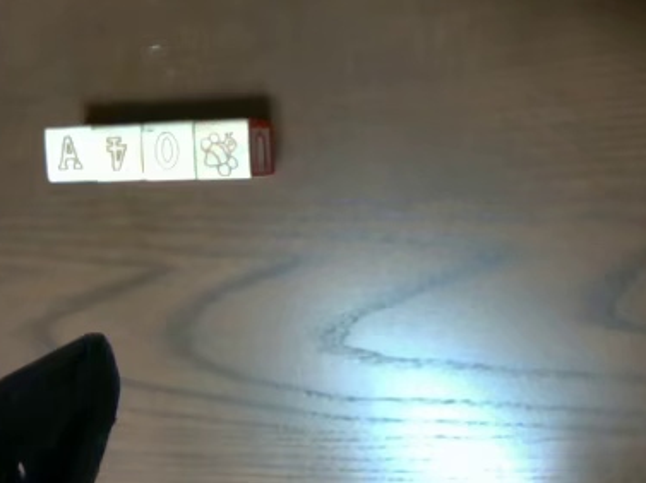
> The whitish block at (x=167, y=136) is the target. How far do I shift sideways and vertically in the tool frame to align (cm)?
11.1 cm left, 2.8 cm down
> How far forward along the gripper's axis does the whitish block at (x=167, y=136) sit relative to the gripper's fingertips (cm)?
19.5 cm
